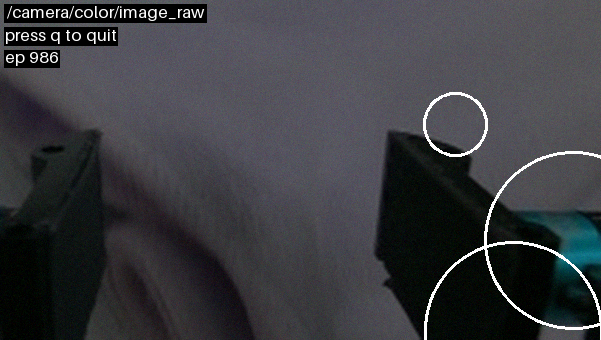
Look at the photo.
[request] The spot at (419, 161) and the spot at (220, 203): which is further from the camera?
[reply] the spot at (220, 203)
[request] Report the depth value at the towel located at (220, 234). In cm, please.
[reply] 11.2 centimeters
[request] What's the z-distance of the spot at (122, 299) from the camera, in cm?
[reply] 11.8 centimeters
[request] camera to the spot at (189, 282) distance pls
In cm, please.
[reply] 11.4 centimeters
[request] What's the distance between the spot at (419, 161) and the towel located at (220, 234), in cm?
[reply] 3.8 centimeters
